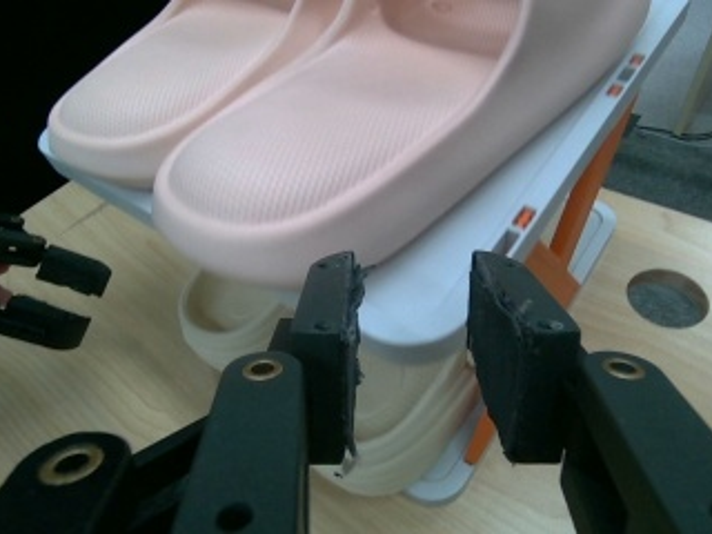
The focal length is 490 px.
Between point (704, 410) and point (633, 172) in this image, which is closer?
point (704, 410)

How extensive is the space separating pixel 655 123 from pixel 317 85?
5.184 feet

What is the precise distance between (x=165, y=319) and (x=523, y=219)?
0.310 meters

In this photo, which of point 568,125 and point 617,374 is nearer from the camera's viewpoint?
point 617,374

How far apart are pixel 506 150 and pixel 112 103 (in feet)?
0.501

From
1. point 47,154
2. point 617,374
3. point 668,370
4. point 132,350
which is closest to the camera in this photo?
point 617,374

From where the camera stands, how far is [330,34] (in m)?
0.194

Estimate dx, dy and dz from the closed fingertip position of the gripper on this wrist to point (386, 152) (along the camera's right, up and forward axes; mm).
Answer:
(-4, 41, 32)

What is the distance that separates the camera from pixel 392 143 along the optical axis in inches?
5.73

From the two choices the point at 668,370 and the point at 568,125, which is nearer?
the point at 568,125

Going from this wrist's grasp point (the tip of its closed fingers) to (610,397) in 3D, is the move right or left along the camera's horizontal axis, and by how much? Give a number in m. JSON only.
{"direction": "right", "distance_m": 0.020}

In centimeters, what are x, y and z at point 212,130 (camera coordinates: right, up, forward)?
(-4.7, 4.5, 16.1)

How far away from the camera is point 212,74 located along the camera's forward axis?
0.201 metres

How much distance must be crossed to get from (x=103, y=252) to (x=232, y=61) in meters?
0.308

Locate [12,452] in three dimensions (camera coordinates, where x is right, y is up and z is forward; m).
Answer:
(-0.230, -0.125, 0.331)

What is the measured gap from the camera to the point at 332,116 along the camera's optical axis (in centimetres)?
15.7

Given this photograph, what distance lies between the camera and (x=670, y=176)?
4.148 feet

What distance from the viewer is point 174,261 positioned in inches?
16.66

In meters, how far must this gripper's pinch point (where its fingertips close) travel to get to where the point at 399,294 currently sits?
0.034

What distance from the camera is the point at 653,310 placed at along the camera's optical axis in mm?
319

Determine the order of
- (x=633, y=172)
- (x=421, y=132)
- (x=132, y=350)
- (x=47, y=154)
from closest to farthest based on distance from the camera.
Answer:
(x=421, y=132) → (x=47, y=154) → (x=132, y=350) → (x=633, y=172)

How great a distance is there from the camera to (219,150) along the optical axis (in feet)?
0.501

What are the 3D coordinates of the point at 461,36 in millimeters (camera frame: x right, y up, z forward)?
(46, 100, 207)

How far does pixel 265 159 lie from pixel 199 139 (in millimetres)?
29

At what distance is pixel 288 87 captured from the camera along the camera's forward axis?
6.85 inches

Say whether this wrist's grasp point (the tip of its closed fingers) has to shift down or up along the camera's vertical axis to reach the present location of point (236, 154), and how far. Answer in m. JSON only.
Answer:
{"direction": "up", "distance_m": 0.041}

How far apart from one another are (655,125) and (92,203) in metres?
1.518
